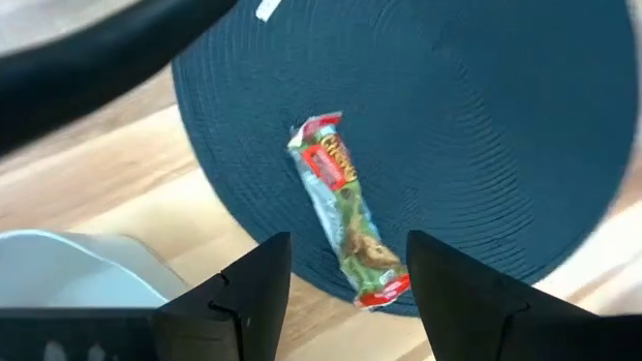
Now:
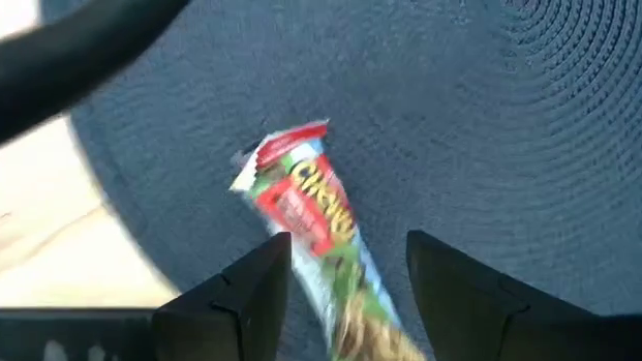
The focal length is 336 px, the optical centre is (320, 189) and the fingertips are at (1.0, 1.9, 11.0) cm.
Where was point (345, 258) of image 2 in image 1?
[352, 190]
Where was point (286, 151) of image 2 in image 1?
[318, 129]
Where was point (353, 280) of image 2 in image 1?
[355, 206]
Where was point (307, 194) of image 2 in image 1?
[329, 154]
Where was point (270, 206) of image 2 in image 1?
[309, 159]
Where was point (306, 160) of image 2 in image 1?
[329, 134]
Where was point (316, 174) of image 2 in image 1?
[335, 143]
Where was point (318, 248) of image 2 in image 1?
[337, 185]
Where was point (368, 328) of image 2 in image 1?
[363, 240]
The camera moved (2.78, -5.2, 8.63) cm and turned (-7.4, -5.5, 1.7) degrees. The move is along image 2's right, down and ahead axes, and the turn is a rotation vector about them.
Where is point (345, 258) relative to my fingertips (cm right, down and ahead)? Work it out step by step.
Match in image 1: (352, 190)
Lens distortion: small
Corrected for the turn = (352, 190) rotated by (7.4, 5.5, -1.7) degrees = (385, 145)
Shift in y = 145 - 258 = -113 px
Pixels from centre = 145 - 189 = -44 px
Depth = (focal length * move down - pixels from centre * move ahead) / shift = (336 * (-5.2) - (-44) * 8.63) / (-113) = (-1747.2 - (-379.72)) / (-113) = -1367.48 / (-113) = 12.1 cm
Right of the camera = (x - centre x) * depth / focal length = (345 - 320) * 12.1 / 336 = 0.9 cm
Down from the camera = (y - centre y) * depth / focal length = (258 - 189) * 12.1 / 336 = 2.5 cm
Offset = (right, down, depth) - fingertips = (0.9, 2.5, 12.1) - (1.0, 1.9, 11.0) = (-0.1, 0.6, 1.1) cm
Between the fingers? maybe
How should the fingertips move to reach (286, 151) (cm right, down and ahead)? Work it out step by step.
Match in image 1: (318, 129)
Lens distortion: small
Corrected for the turn = (318, 129) rotated by (7.4, 5.5, -1.7) degrees = (348, 82)
Shift in y = 82 - 151 = -69 px
Pixels from centre = 82 - 189 = -107 px
Depth = (focal length * move down - pixels from centre * move ahead) / shift = (336 * (-5.2) - (-107) * 8.63) / (-69) = (-1747.2 - (-923.41)) / (-69) = -823.79 / (-69) = 11.9 cm
Right of the camera = (x - centre x) * depth / focal length = (286 - 320) * 11.9 / 336 = -1.2 cm
Down from the camera = (y - centre y) * depth / focal length = (151 - 189) * 11.9 / 336 = -1.3 cm
Offset = (right, down, depth) - fingertips = (-1.2, -1.3, 11.9) - (1.0, 1.9, 11.0) = (-2.2, -3.2, 0.9) cm
Between the fingers? no
